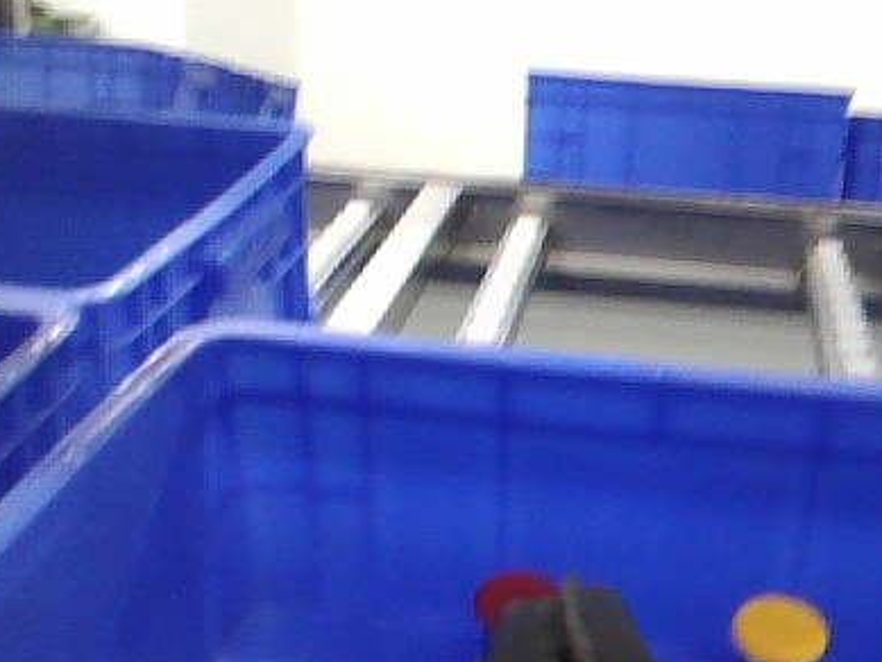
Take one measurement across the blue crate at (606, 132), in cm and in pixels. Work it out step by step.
Actual size ~ 41.8 cm
Edges: (528, 127), (845, 147)
Apparent size = sqrt((845 - 528)**2 + (147 - 127)**2) = 318 px
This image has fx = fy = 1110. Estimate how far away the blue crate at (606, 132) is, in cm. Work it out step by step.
Depth = focal length * actual size / apparent size = 1110 * 41.8 / 318 = 145.9 cm
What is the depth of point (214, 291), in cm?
63.3
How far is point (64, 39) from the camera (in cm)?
152.7
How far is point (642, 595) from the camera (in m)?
0.53
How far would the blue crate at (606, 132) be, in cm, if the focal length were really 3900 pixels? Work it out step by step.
Depth = focal length * actual size / apparent size = 3900 * 41.8 / 318 = 512.6 cm
